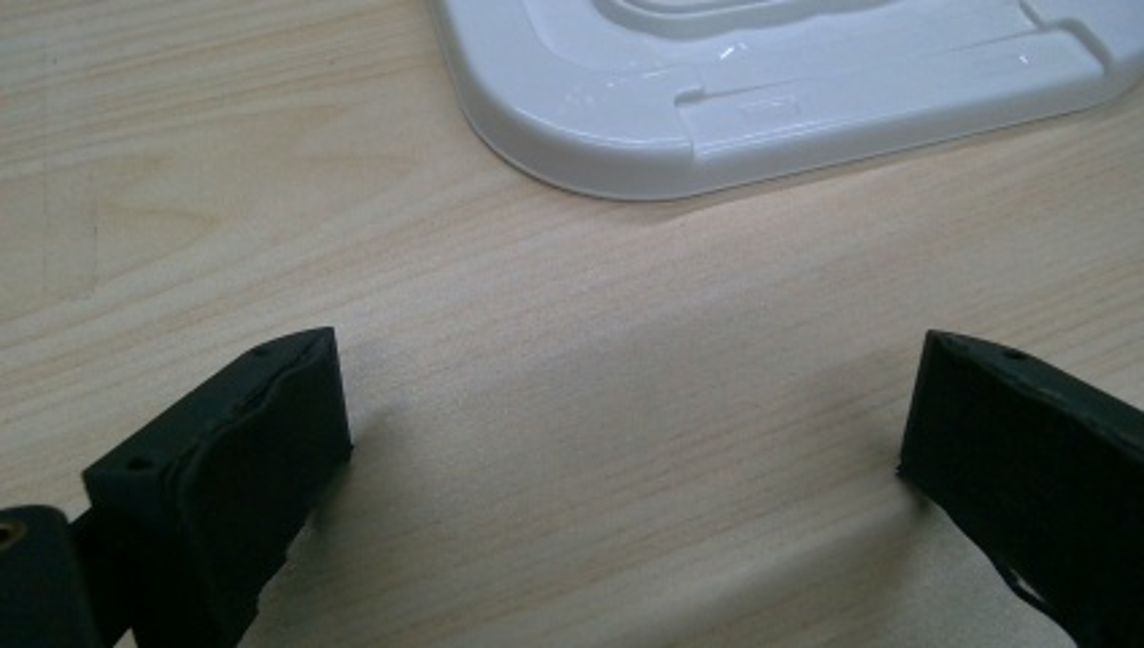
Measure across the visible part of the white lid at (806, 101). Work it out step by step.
True size: about 14.3 cm
Edge pixels: (460, 101), (1107, 101)
Apparent size = 1107 - 460 = 647 px
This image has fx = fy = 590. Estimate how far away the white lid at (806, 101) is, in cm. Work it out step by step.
Distance = focal length * true size / apparent size = 590 * 14.3 / 647 = 13.0 cm
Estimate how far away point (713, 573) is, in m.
0.090
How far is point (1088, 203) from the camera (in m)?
0.120
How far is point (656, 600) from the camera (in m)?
0.088
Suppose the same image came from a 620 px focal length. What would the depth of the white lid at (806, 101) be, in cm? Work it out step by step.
Distance = focal length * true size / apparent size = 620 * 14.3 / 647 = 13.7 cm
